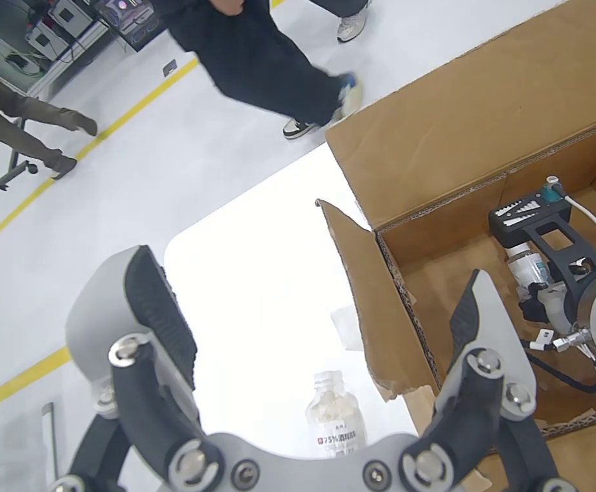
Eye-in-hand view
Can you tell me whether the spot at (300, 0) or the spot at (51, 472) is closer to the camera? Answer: the spot at (51, 472)
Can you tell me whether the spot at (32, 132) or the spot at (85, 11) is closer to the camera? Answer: the spot at (85, 11)
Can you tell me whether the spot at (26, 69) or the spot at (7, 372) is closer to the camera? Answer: the spot at (7, 372)
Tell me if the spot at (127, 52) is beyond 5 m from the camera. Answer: no
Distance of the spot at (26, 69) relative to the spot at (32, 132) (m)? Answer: 0.54 m
